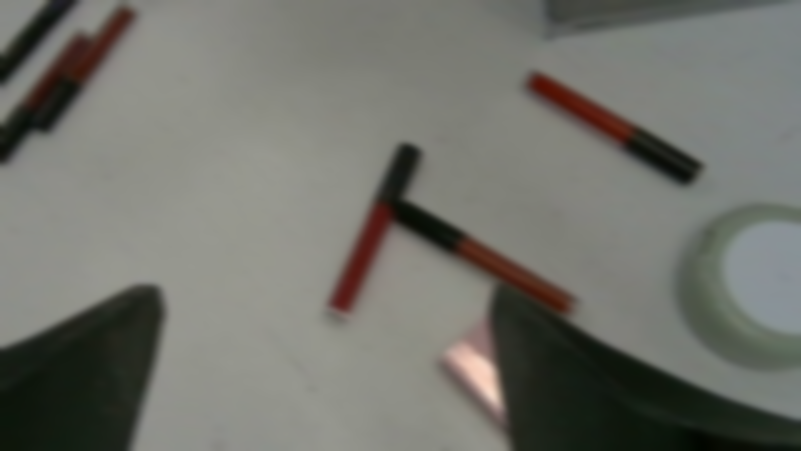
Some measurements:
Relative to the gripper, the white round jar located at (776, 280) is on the right.
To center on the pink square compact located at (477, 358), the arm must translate right.
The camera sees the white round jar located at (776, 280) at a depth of 27 cm.
